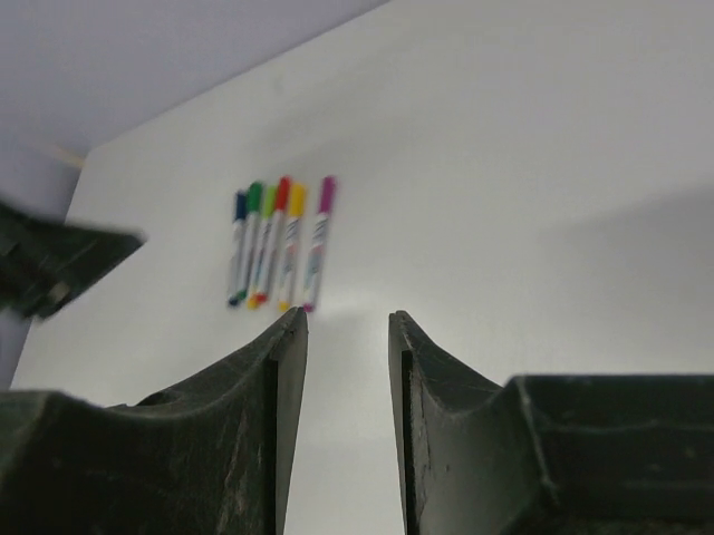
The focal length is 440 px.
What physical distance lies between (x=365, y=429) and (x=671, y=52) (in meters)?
0.364

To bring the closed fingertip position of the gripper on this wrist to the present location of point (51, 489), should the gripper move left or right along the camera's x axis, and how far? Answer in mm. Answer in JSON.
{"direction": "left", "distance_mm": 23}

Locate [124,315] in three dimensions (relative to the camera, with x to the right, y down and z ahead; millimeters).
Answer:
(-315, 68, 570)

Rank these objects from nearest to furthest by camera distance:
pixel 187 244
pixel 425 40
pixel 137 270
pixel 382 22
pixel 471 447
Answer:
pixel 471 447 → pixel 425 40 → pixel 382 22 → pixel 187 244 → pixel 137 270

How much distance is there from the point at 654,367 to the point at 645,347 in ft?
0.041

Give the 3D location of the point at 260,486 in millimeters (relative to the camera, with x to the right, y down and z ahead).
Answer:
(-21, 45, 88)

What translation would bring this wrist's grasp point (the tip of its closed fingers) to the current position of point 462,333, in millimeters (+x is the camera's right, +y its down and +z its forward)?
(76, 35, 180)

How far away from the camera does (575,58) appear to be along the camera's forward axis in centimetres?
35.8

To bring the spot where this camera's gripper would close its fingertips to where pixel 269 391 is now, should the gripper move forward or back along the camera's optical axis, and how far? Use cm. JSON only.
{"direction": "back", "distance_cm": 5.3}

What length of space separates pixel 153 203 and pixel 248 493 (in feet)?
2.070

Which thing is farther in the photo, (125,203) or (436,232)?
(125,203)

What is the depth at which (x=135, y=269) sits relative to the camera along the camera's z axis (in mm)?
594

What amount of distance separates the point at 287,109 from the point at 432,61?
0.627ft

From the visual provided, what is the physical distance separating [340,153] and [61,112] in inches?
22.06

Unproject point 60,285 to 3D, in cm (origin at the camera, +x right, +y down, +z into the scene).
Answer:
(-21.3, 1.5, 30.4)

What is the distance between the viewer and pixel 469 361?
31.9cm

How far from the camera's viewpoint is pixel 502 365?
306mm

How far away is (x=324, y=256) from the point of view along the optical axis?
426 mm

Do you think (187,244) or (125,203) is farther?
(125,203)

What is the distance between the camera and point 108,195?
71.2cm

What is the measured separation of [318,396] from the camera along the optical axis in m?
0.375

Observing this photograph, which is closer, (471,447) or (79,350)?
(471,447)

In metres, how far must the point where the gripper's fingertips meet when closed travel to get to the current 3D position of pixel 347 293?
0.247

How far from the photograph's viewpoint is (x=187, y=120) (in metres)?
0.659

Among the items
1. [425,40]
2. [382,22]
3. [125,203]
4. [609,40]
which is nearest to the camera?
[609,40]

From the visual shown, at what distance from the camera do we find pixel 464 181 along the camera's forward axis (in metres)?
0.373

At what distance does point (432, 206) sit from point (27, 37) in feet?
1.975
